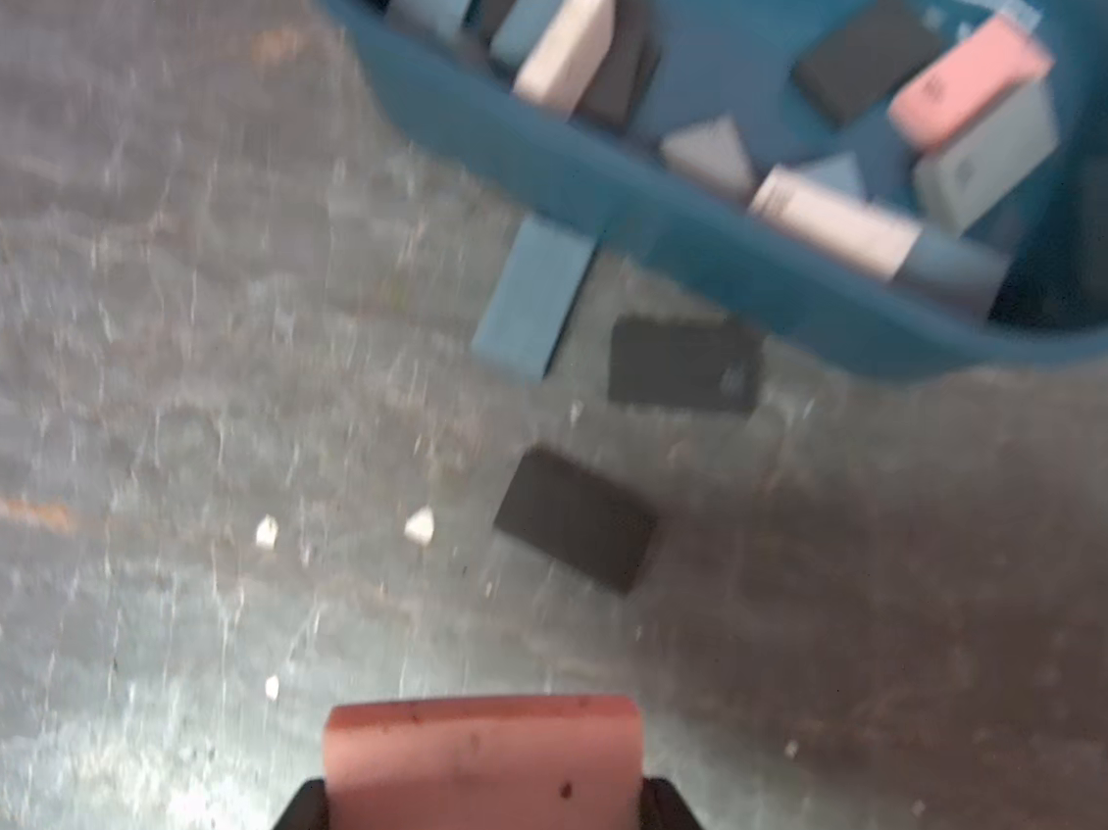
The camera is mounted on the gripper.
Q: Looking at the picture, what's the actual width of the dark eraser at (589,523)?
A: 27mm.
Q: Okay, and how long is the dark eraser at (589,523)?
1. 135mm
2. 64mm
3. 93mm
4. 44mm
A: 4. 44mm
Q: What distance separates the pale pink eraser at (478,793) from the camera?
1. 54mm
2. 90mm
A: 2. 90mm
